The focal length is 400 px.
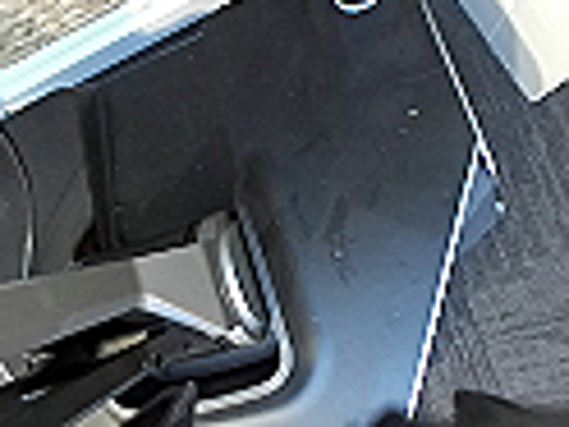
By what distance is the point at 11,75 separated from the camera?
0.76 meters

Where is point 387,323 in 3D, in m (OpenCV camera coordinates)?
(0.098, 0.105, 0.386)

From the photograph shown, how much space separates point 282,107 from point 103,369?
31.3 centimetres

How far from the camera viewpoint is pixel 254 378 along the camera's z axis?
0.41 meters

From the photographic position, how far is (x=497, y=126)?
2.158ft

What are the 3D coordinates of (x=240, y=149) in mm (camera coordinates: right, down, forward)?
(-49, -72, 447)

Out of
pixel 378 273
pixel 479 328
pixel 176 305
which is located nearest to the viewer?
pixel 176 305

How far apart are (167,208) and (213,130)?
0.11m

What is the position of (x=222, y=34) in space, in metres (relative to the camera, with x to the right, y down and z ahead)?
(-0.074, -0.212, 0.471)

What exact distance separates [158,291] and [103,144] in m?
0.33

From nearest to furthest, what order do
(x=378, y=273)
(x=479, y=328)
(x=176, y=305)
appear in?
1. (x=176, y=305)
2. (x=378, y=273)
3. (x=479, y=328)

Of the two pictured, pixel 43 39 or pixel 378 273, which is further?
pixel 43 39

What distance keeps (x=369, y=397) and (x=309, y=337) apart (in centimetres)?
7.7

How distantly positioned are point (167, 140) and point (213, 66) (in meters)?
0.11

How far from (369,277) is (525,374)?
1.401 feet

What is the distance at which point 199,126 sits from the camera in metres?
0.50

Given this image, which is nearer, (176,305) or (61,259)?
(176,305)

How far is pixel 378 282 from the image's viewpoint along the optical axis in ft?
1.29

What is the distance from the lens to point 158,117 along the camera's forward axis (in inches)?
20.59

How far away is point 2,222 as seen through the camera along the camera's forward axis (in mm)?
522

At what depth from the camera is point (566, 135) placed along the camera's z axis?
2.077 ft

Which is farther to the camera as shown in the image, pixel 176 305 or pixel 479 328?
pixel 479 328

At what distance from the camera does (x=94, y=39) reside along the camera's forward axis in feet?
2.38
